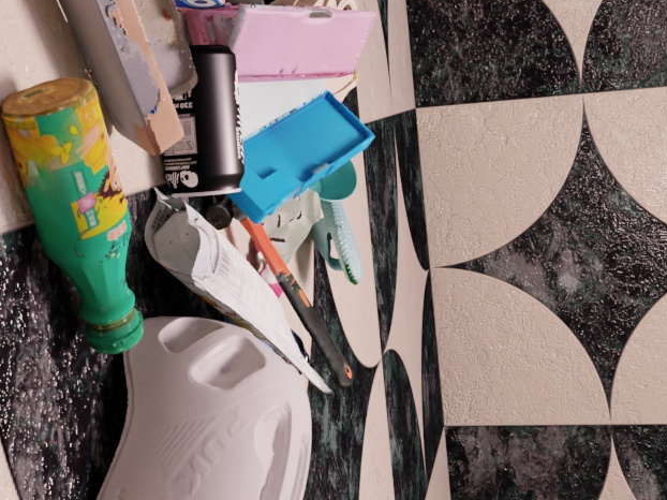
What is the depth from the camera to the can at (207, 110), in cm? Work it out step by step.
Edge pixels: (203, 45), (202, 196)
Real size across the view ≈ 15.0 cm
Size in pixels = √((203 - 202)² + (196 - 45)²) = 151 px
Focal length ≈ 980 px
Distance from the camera = focal length · real size / size in pixels = 980 · 15.0 / 151 = 97.4 cm
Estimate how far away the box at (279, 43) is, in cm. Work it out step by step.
Edge pixels: (184, 19), (374, 19)
Real size across the view ≈ 21.8 cm
Size in pixels = 374 - 184 = 190 px
Distance from the camera = focal length · real size / size in pixels = 980 · 21.8 / 190 = 112.4 cm
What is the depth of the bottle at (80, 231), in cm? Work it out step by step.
Edge pixels: (43, 82), (123, 351)
Real size across the view ≈ 20.9 cm
Size in pixels = √((123 - 43)² + (351 - 82)²) = 281 px
Distance from the camera = focal length · real size / size in pixels = 980 · 20.9 / 281 = 72.9 cm
